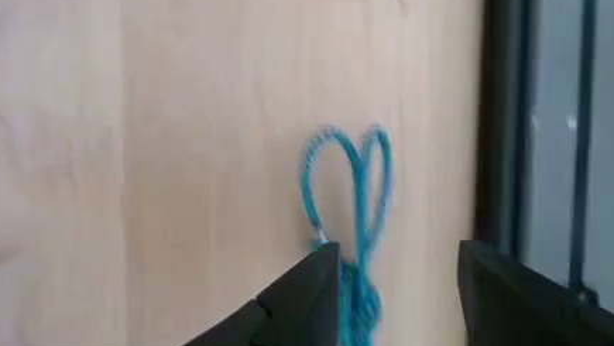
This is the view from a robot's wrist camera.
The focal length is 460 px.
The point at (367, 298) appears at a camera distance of 194 mm.
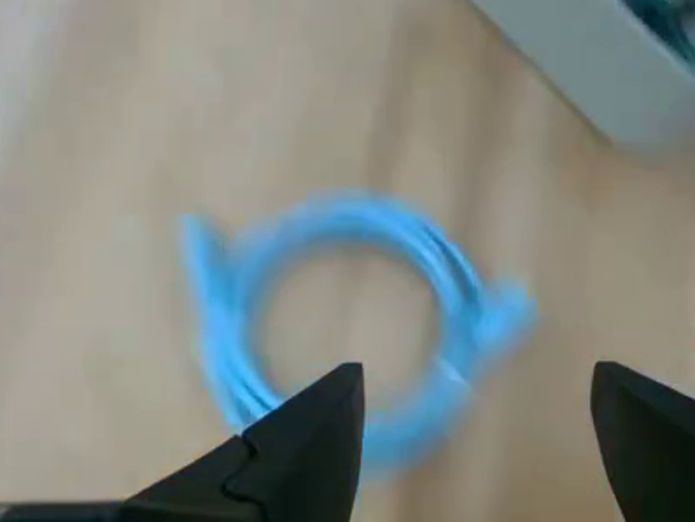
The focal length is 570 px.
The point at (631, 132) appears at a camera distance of 289 mm.
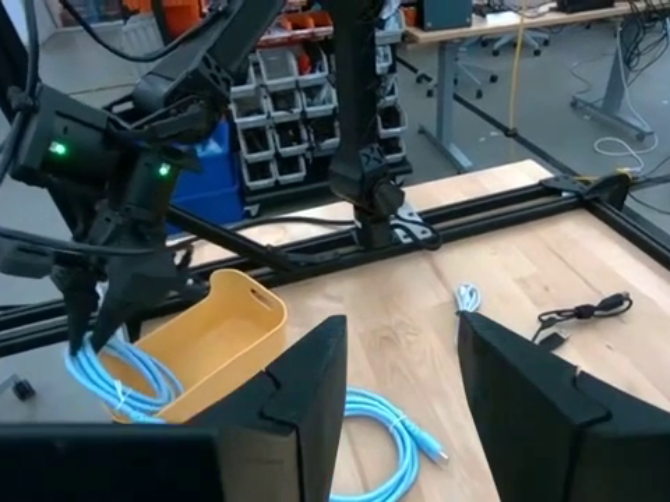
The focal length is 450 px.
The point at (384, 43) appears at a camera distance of 2086 mm.
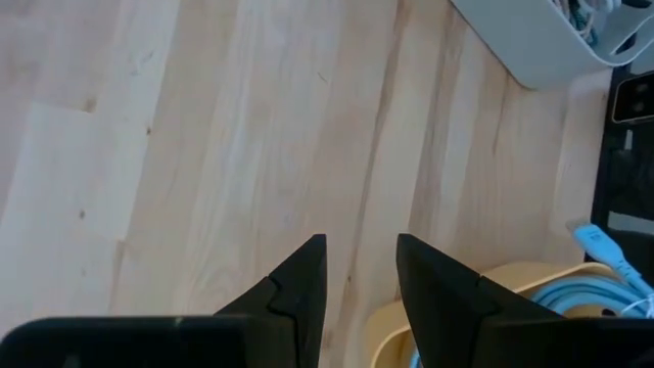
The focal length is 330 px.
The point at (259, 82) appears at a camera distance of 286 mm.
